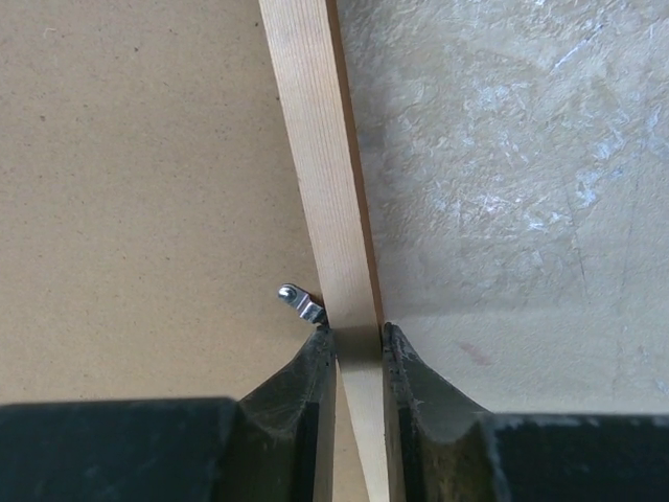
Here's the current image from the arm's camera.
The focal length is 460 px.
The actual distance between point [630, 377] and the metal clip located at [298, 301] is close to 13 cm.
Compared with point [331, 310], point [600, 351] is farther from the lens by 2 cm.
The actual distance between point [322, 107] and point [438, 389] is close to 7 cm.
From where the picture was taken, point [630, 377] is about 16 cm away.
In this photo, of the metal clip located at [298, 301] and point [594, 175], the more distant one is the metal clip located at [298, 301].
